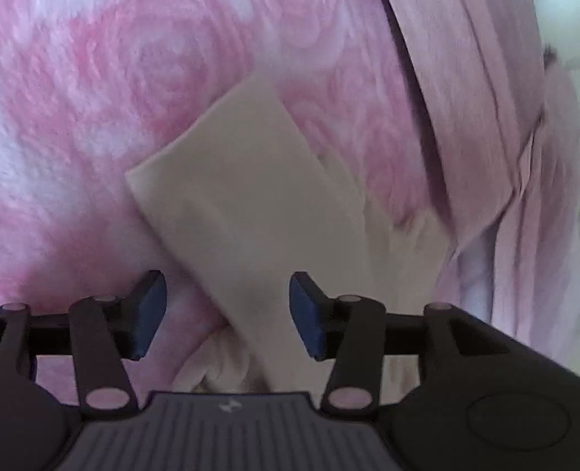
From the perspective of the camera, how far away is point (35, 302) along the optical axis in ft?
0.354

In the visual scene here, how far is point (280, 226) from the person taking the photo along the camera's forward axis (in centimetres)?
19.3

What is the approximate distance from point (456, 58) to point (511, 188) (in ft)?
0.546

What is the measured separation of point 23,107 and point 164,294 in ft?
0.252

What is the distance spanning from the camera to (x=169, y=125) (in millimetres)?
154

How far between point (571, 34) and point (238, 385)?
205.2cm

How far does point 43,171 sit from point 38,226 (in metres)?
0.017

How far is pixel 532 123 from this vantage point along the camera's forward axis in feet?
1.302

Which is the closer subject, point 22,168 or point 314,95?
point 22,168

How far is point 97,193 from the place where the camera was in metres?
0.128

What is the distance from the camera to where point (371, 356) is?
0.081 m

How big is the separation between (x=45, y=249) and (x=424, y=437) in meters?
0.114

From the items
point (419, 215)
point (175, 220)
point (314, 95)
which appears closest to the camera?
point (175, 220)

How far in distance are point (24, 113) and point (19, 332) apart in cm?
6.9

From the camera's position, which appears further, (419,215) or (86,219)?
(419,215)

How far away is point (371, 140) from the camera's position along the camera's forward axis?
316mm

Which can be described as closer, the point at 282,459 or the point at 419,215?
the point at 282,459

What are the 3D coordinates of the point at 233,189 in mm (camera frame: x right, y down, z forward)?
(-24, -20, 175)

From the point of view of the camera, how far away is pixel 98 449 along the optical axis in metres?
0.050

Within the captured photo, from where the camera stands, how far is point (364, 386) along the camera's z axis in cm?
7.0

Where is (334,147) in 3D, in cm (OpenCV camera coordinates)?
(3.0, -5.7, 26.7)

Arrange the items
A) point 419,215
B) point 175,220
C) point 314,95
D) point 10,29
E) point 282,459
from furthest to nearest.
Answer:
point 419,215 → point 314,95 → point 175,220 → point 10,29 → point 282,459

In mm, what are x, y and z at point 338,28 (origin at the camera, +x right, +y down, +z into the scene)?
(40, -151, 274)
